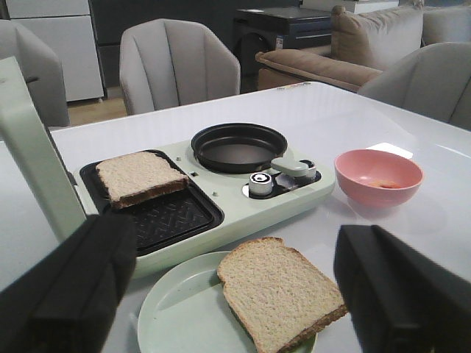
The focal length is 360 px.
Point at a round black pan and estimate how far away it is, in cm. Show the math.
Position in the image: (234, 147)
Opposite edges: (192, 148), (285, 148)
Size in pixels = 285 - 192 = 93 px
True size ≈ 15.7 cm
Distance = focal length × true size / size in pixels = 360 × 15.7 / 93 = 60.8 cm
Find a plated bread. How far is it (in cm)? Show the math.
Position in the image: (283, 301)
Opposite edges: (249, 241), (309, 338)
Size in pixels = √((309 - 249)² + (338 - 241)²) = 114 px
True size ≈ 13.1 cm
Distance = focal length × true size / size in pixels = 360 × 13.1 / 114 = 41.4 cm
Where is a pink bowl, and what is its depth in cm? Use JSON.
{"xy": [377, 178], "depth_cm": 62.8}
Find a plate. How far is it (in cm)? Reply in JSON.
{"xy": [185, 315], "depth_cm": 39.7}
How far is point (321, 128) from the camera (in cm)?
86.9
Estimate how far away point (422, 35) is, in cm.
227.7
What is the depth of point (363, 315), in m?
0.085
